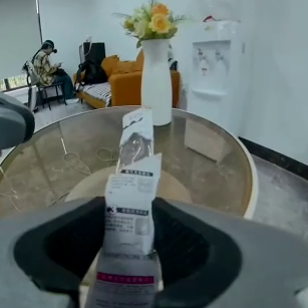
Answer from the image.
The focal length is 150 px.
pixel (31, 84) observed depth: 181.6 cm
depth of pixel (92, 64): 176.0 cm
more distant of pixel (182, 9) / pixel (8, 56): pixel (8, 56)
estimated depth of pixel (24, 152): 34.6 cm
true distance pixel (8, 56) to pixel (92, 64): 202.4 cm
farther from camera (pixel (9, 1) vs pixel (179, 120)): pixel (9, 1)
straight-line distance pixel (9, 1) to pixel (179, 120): 390.7 cm
